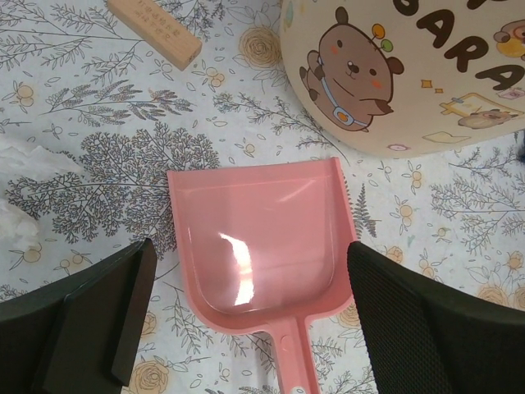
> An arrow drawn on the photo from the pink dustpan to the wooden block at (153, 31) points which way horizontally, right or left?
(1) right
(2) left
(2)
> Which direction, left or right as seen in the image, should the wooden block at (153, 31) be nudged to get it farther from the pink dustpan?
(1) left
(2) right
(1)
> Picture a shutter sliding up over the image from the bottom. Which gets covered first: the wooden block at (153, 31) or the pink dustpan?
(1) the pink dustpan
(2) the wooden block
(1)
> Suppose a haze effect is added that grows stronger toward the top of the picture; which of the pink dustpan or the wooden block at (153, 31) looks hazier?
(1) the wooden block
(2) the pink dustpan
(1)
